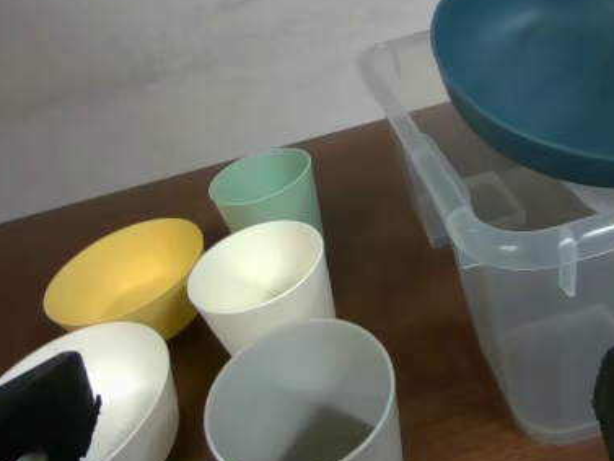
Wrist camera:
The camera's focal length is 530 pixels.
1. The white bowl at x=122, y=347 sideways from the fingers: how far?
14.1 cm to the left
2. I need the approach-axis distance from the fingertips to the mint cup at x=245, y=184.
28.8 cm
3. how much do we shift the wrist sideways to center the fingers on the yellow bowl at x=118, y=282
18.9 cm to the left
4. Is the mint cup at x=245, y=184 sitting left or right of the fingertips?
left
5. Tell me the along-axis distance from the gripper's tips to the white bowl at x=122, y=347.
17.9 cm
6. how far ahead of the gripper tips is the yellow bowl at x=118, y=282 along its axis
28.2 cm
